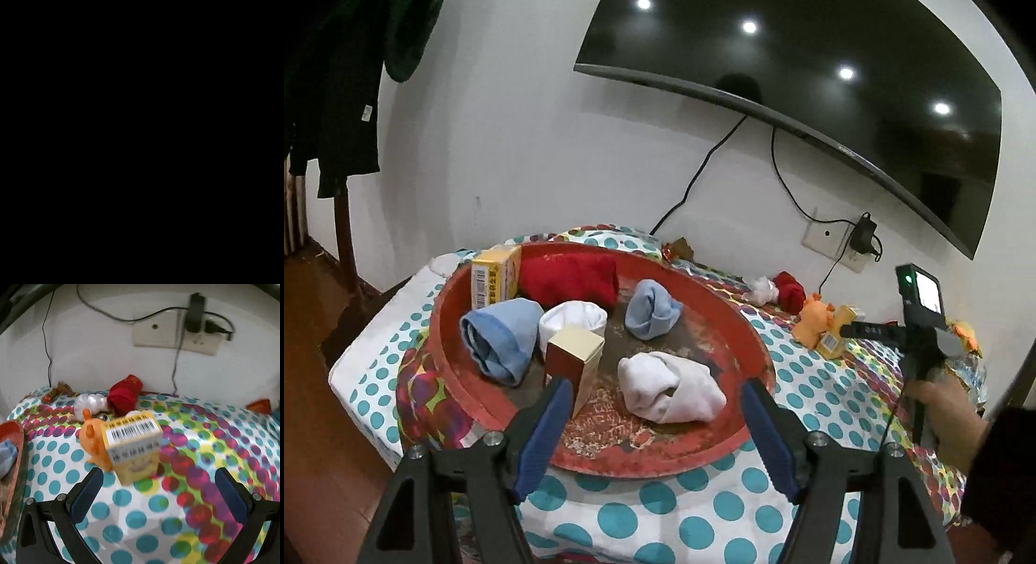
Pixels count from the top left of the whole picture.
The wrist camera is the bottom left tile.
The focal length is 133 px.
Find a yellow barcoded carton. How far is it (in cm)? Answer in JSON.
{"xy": [136, 448], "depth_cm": 11.2}
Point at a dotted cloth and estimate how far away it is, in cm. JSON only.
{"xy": [138, 519], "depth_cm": 13.1}
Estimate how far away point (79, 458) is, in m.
0.179
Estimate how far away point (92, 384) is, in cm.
30.5
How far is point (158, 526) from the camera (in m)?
0.126
